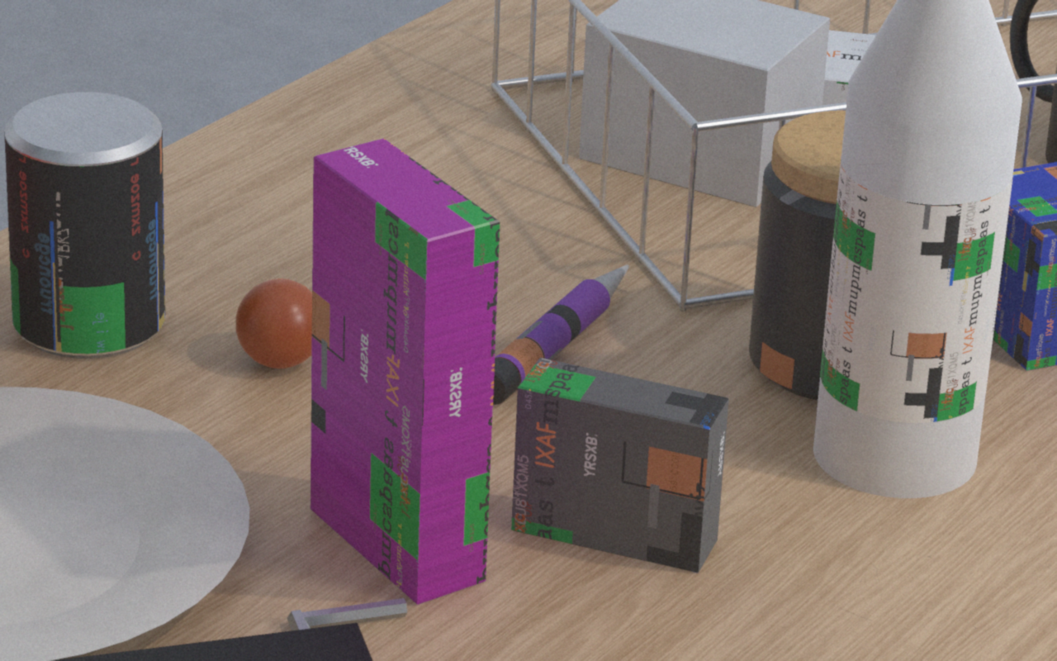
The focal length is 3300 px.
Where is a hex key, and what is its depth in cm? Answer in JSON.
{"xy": [348, 614], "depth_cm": 139.3}
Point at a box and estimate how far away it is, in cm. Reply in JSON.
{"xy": [402, 367], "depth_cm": 136.8}
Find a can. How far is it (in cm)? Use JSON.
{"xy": [86, 224], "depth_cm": 154.3}
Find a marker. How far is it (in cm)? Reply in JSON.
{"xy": [553, 331], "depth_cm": 159.0}
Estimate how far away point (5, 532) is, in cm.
144.0
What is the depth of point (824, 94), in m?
1.83
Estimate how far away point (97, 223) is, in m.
1.54
